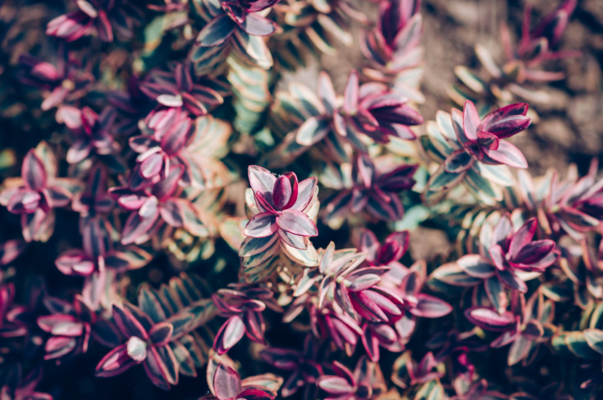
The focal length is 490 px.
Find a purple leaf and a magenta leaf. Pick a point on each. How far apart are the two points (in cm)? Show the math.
Purple leaf: at (490, 318), depth: about 21.2 cm
Magenta leaf: at (115, 363), depth: about 20.3 cm
Gap in the image plane: about 15.8 cm
Depth gap = 21.2 - 20.3 = 0.9 cm
Straight-line distance = sqrt(gap in the image plane^2 + depth gap^2) = sqrt(15.8^2 + 0.9^2) = 15.8 cm
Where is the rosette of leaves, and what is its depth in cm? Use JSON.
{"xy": [341, 119], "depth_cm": 22.0}
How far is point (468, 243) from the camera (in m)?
0.23
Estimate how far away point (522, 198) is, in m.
0.24
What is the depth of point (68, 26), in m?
0.22
